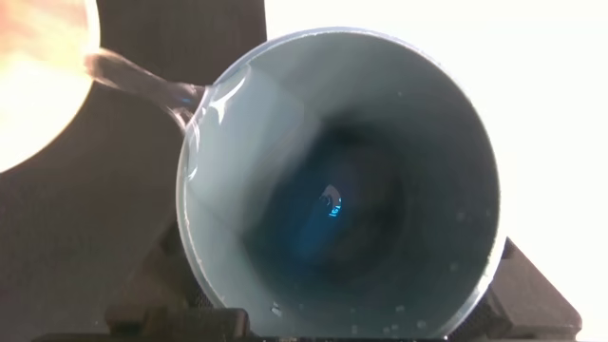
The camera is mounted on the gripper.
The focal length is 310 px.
front-most of the spot at [43, 245], the spot at [123, 249] - The spot at [43, 245].
sensor-to-spot at [236, 25] distance - 31 cm.
the spot at [150, 225] to the spot at [208, 56] straight line - 18 cm.
Euclidean the spot at [123, 249]–the spot at [236, 25] - 25 cm.
the spot at [150, 225] z distance from camera - 31 cm.
